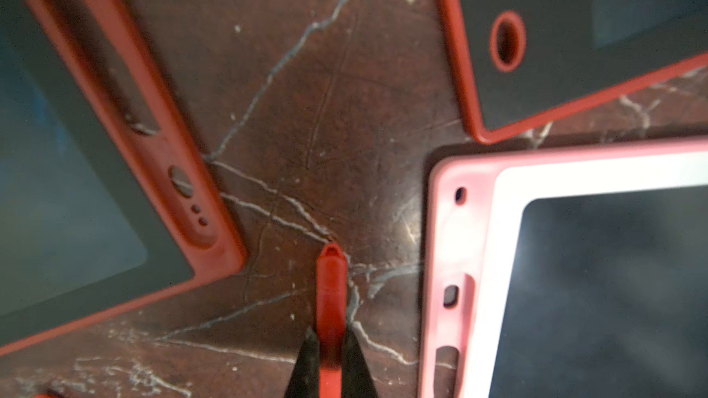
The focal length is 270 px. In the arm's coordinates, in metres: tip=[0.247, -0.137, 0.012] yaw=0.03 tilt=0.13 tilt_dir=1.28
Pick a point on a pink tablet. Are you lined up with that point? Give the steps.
Pink tablet: at (573, 300)
Where the gripper would land: (330, 340)
Gap right in the picture ≈ 0.077 m
Gap up in the picture ≈ 0.019 m
Picture right, in the arm's axes = (cos(yaw), sin(yaw)) = (cos(0.03), sin(0.03)) = (1.000, 0.030)
Picture up, in the arm's axes = (-sin(yaw), cos(yaw)) = (-0.030, 1.000)
Move = gap right × picture right + gap up × picture up = 0.077 × (1.000, 0.030) + 0.019 × (-0.030, 1.000) = (0.076, 0.021) m
New position = tip + move = (0.247, -0.137) + (0.076, 0.021) = (0.323, -0.116) m
Distance to move = √(0.076² + 0.021²) = 0.079 m
Lined up (within 0.02 m)? 0.079 ≥ 0.02, so no
